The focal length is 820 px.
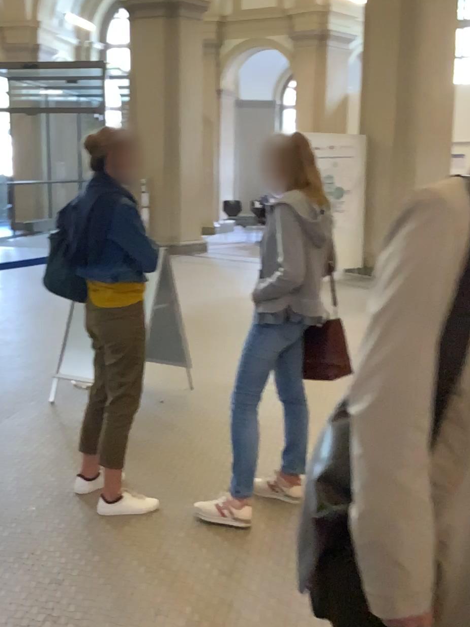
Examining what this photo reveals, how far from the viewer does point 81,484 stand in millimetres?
3809

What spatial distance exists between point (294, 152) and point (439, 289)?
7.34 feet

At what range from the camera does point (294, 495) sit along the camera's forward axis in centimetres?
371

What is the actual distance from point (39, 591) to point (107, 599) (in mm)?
253

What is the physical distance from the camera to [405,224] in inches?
50.4

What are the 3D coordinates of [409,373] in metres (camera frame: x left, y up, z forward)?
(-0.25, -0.09, 1.18)

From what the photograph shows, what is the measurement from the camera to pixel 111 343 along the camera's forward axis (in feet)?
11.4

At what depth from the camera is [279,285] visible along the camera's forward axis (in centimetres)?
336

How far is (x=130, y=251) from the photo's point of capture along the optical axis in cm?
337

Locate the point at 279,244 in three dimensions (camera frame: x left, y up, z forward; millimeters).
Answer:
(-179, 280, 3296)

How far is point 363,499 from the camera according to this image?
120 cm

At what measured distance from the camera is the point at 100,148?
334 centimetres

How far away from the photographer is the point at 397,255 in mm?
1271

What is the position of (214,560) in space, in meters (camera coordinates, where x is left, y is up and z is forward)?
(0.08, -0.95, 3.15)

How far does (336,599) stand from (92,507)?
2.34 metres
